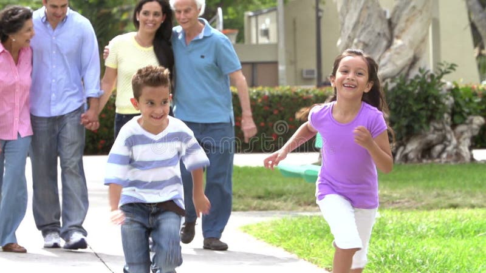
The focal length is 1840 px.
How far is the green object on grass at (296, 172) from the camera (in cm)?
1577.3
